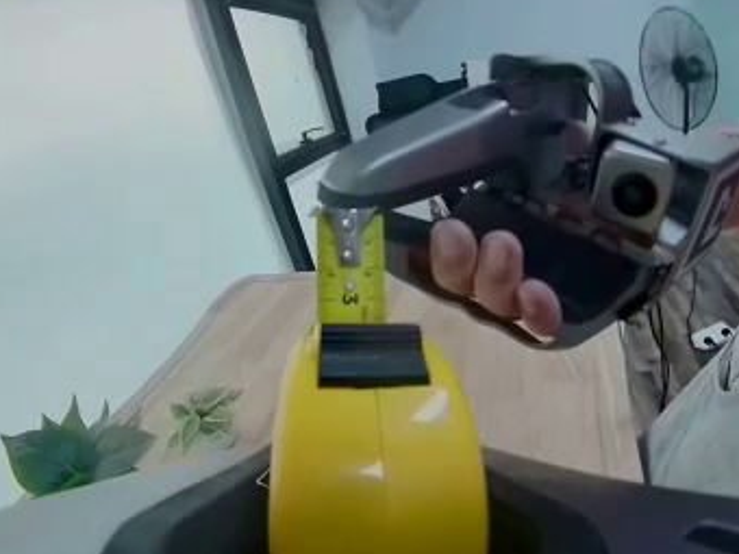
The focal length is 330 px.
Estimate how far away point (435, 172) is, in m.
0.107
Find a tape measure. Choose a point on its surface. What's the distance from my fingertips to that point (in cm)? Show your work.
Where the fingertips would meet: pixel (365, 437), depth ≈ 11.0 cm
Tape measure: pixel (351, 285), depth ≈ 11.2 cm
Ahead = object depth - fingertip depth = 11.2 - 11.0 = 0.2 cm
Right of the fingertips ≈ -0.5 cm
Down from the fingertips ≈ -5.4 cm
Total distance = √(ahead² + right² + down²) = √(0.2² + (-0.5)² + (-5.4)²) = 5.4 cm
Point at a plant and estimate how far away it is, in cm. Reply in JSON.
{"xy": [205, 416], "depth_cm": 32.7}
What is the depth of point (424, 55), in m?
2.216
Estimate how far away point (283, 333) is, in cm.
54.4
